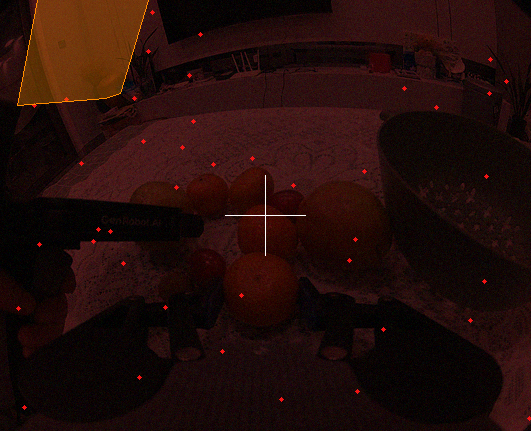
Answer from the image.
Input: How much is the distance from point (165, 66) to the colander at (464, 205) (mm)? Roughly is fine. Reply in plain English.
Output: The distance of point (165, 66) from the colander at (464, 205) is about 2279 millimetres.
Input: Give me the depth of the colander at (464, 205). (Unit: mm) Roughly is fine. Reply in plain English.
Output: From the lens, the colander at (464, 205) is about 196 millimetres away.
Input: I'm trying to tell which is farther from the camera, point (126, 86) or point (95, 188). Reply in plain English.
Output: Depth comparison of point (126, 86) and point (95, 188): the farther is point (126, 86).
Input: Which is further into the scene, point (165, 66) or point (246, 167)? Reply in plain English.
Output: Out of point (165, 66) and point (246, 167), the one further from the camera is point (165, 66).
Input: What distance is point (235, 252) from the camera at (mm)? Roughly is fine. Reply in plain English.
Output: Point (235, 252) is at a depth of 211 millimetres.
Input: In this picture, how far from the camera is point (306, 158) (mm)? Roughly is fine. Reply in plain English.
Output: From the lens, point (306, 158) is about 301 millimetres away.
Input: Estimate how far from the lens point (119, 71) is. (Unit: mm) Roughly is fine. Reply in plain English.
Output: From where the picture was taken, point (119, 71) is about 1775 millimetres away.
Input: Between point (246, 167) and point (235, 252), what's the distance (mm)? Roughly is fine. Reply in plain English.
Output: The actual distance between point (246, 167) and point (235, 252) is close to 142 millimetres.
